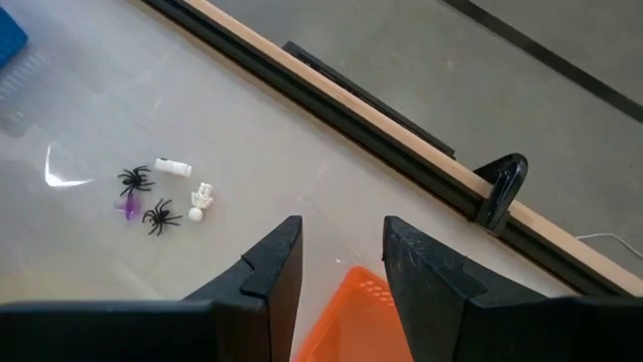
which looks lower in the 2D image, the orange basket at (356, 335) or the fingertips The orange basket at (356, 335) is lower in the 2D image.
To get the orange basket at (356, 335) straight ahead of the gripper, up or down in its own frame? Move down.
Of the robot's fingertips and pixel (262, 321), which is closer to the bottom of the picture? Pixel (262, 321) is nearer the bottom of the picture than the robot's fingertips.
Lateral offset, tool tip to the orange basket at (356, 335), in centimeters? 2.0 cm to the right, roughly.
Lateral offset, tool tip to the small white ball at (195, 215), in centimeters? 12.3 cm to the left, roughly.
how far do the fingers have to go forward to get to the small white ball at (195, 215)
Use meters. 0.168 m more.
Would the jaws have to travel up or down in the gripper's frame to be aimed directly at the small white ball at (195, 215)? Move down.
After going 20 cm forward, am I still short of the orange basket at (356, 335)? Nope
